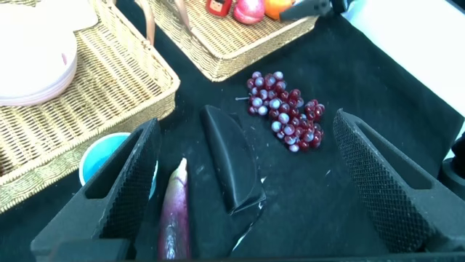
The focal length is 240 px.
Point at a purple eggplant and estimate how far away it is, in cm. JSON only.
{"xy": [173, 236], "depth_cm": 28.4}
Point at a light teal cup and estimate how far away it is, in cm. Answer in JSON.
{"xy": [99, 152], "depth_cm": 26.6}
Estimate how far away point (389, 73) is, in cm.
64.6
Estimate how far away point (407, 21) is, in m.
0.643
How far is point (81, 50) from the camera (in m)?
0.408
